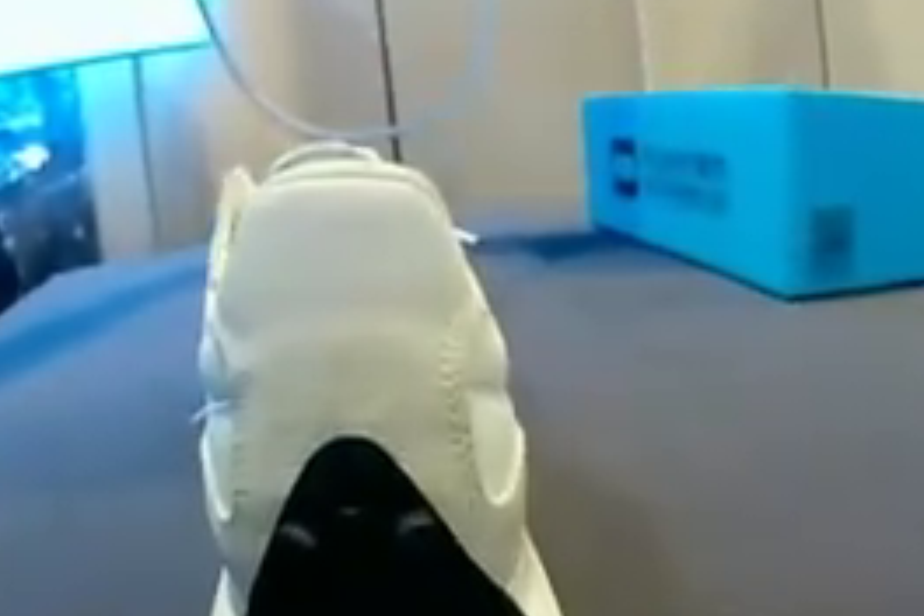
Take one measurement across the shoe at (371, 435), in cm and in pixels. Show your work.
Physical size ~ 6.6 cm
Endpoints: (202, 432), (524, 439)
Size in the image = sqrt((524 - 202)**2 + (439 - 432)**2) = 322 px
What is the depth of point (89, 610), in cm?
21.4
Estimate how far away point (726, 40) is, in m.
1.741
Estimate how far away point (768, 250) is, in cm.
45.6
